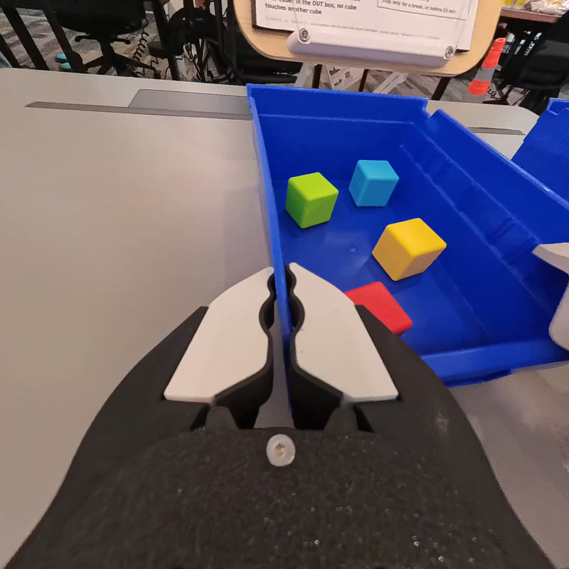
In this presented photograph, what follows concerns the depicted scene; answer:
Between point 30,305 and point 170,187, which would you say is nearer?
point 30,305

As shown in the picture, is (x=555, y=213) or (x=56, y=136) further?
(x=56, y=136)

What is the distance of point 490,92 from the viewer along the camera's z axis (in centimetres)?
285.4

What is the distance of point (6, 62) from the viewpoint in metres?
0.783

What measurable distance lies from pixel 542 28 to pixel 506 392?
3244mm

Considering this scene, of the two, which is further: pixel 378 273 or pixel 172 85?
pixel 172 85

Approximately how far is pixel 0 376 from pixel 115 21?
2.895 metres

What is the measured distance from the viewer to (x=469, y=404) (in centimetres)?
18.3

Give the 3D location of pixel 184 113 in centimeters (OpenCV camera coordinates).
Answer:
(-18.1, -31.1, 43.3)

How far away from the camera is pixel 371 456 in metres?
0.048

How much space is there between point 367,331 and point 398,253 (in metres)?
0.166

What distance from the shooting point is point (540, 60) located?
191.5 centimetres

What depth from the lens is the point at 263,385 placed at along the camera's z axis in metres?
0.071

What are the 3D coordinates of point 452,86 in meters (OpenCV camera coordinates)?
(2.224, -2.616, 3.158)

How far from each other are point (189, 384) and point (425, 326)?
0.214 metres

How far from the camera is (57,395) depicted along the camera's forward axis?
162 millimetres

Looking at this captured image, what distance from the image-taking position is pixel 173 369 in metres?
0.070

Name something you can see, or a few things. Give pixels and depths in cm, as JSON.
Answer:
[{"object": "blue bin", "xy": [338, 129], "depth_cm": 28.9}, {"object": "grey table", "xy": [123, 215], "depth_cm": 26.7}, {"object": "light blue cube", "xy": [374, 183], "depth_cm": 28.0}, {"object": "yellow cube", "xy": [408, 247], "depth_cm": 21.3}, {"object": "red cube", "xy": [381, 305], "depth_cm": 17.4}, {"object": "orange cone", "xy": [489, 70], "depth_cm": 134.6}]
